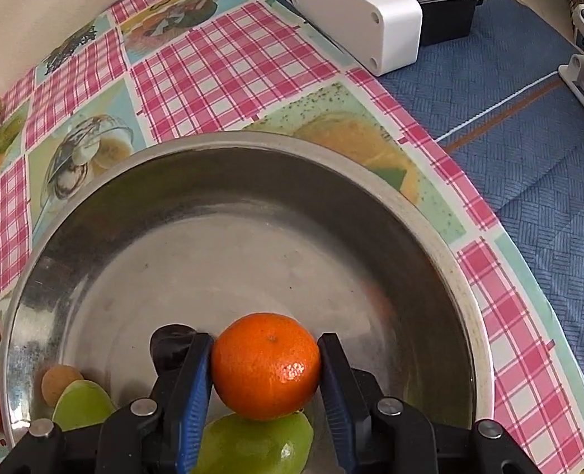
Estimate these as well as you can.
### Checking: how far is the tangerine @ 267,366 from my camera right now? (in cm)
About 9.7 cm from the camera.

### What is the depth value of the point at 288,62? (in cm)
About 20.4 cm.

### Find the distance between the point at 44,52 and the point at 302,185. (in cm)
42.7 cm or so.

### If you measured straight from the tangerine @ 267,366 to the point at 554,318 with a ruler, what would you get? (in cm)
~13.0 cm

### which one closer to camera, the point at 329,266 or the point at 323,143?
the point at 329,266

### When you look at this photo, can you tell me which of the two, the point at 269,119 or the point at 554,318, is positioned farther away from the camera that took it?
I'd go with the point at 269,119.

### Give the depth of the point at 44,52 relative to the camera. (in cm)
Roughly 31.3 cm from the viewpoint.

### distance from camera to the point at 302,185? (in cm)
14.3 cm or so.

